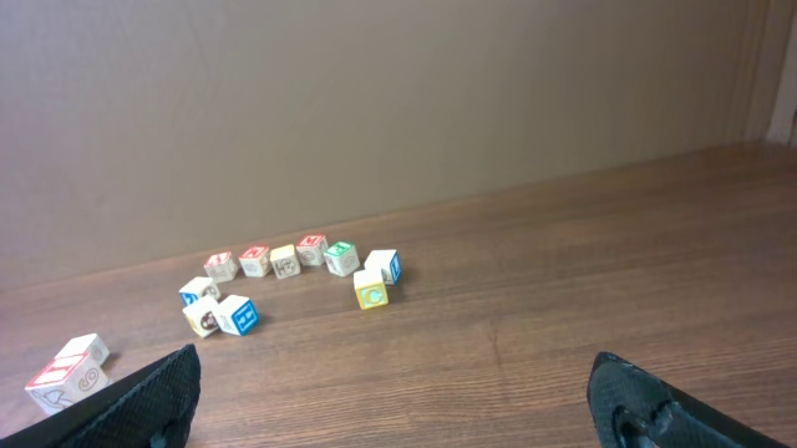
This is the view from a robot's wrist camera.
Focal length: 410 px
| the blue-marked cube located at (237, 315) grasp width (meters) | 0.043 |
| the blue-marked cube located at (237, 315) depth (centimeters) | 42.5 |
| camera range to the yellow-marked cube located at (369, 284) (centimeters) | 41.9 |
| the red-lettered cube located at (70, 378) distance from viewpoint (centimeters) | 28.2 |
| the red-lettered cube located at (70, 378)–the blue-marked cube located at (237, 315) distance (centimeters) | 15.7 |
